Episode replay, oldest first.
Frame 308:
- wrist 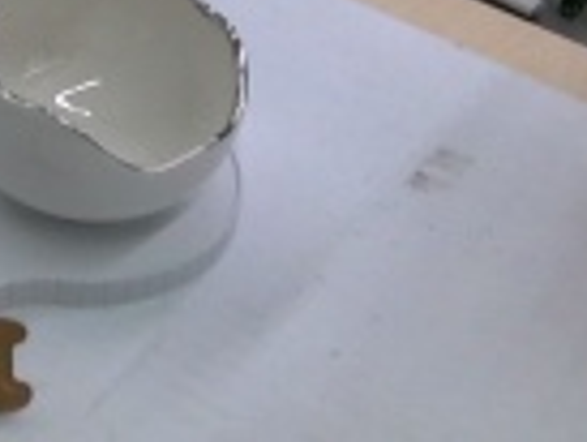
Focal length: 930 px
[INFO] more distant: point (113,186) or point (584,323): point (584,323)
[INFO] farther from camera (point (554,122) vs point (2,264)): point (554,122)
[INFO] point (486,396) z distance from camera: 43 centimeters
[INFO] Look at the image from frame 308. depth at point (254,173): 50 centimeters
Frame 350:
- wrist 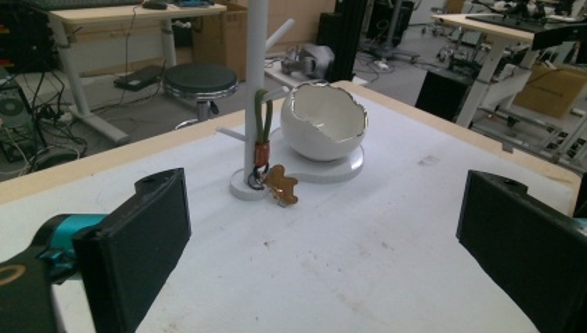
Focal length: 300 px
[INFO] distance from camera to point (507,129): 229 centimeters
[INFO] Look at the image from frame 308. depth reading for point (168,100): 44 centimeters
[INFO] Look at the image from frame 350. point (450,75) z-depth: 213 centimeters
